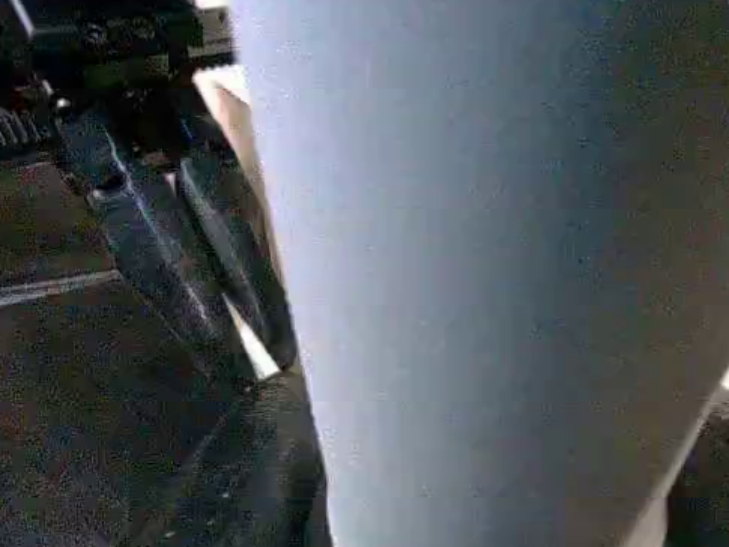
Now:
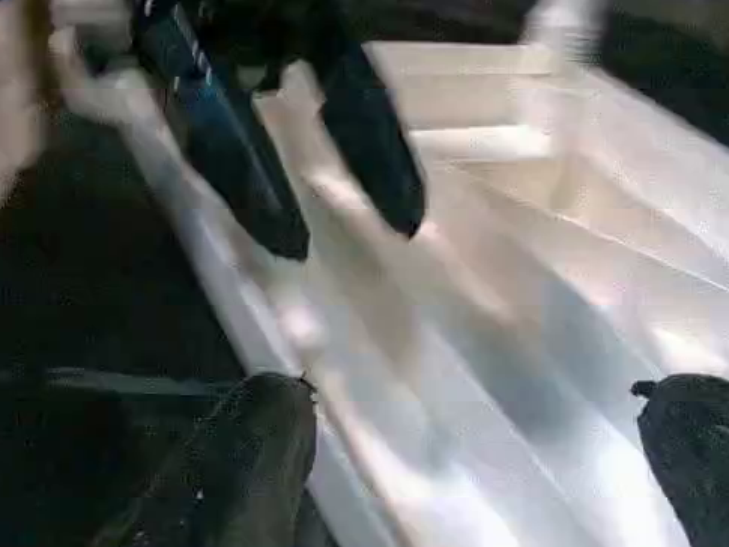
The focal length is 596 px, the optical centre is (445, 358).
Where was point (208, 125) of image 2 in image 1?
moved
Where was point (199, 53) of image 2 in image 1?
moved
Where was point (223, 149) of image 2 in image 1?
moved
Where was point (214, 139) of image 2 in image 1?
moved
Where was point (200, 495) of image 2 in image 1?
on the gripper
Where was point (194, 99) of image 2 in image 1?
moved
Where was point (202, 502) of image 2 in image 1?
on the gripper
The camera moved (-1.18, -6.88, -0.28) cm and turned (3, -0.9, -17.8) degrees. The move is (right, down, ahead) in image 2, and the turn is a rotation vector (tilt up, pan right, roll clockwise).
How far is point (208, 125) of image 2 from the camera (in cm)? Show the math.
Same point in image 1: it moved, so can't triangulate
Depth by eye ≈ 18.0 cm
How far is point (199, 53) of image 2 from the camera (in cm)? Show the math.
Same point in image 1: it moved, so can't triangulate
Depth by eye ≈ 17.9 cm
